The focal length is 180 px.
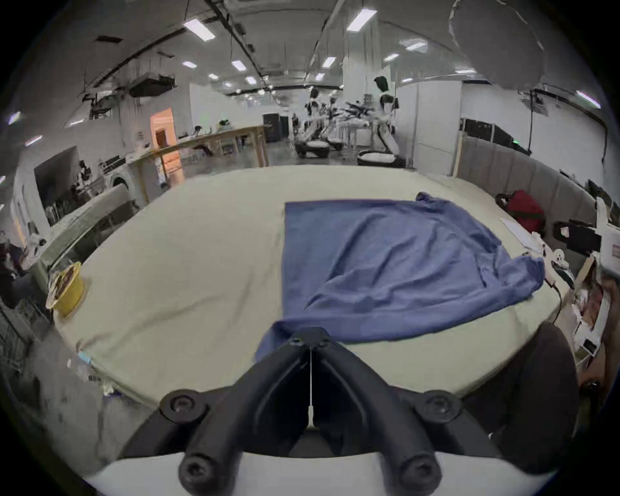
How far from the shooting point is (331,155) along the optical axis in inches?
152.78

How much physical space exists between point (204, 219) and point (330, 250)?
401 mm

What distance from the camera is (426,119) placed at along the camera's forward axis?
7.231ft

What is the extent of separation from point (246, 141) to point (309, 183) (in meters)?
6.57

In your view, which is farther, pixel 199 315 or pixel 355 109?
pixel 355 109

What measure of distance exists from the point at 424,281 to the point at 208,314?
0.36m

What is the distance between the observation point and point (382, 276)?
0.29 m

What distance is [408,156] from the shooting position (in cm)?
295.7

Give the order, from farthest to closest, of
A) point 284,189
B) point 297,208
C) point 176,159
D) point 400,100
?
point 176,159 → point 400,100 → point 284,189 → point 297,208

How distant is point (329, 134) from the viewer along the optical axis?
4.21 meters

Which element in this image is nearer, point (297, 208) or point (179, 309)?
point (179, 309)

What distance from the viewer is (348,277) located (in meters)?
0.29

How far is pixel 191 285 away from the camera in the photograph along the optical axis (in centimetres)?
28.9

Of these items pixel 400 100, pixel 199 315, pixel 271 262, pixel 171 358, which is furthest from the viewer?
pixel 400 100

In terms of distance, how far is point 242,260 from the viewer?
341 millimetres

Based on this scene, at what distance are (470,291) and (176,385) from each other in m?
0.48

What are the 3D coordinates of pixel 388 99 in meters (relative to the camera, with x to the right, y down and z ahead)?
(1.007, -1.913, 1.726)

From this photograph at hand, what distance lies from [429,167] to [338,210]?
310.1cm

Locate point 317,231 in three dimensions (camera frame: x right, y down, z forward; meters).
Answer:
(0.017, -0.038, 0.409)

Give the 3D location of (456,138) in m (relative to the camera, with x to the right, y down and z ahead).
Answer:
(2.106, -1.590, 1.776)

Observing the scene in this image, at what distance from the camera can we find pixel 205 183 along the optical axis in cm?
86.2

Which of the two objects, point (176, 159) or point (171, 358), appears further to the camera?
point (176, 159)

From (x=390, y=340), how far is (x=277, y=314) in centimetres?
16.1
